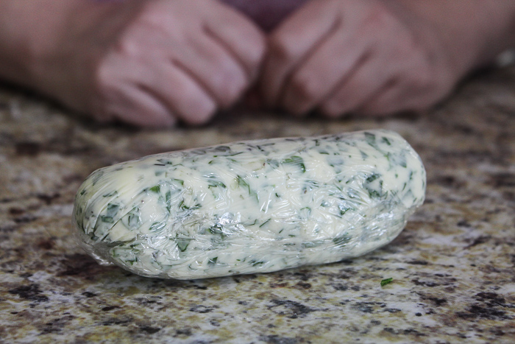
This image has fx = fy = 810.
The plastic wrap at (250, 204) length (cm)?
roughly 13.3 cm

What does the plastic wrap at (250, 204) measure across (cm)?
roughly 5.0 cm

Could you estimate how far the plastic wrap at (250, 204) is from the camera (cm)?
roughly 30.5 cm

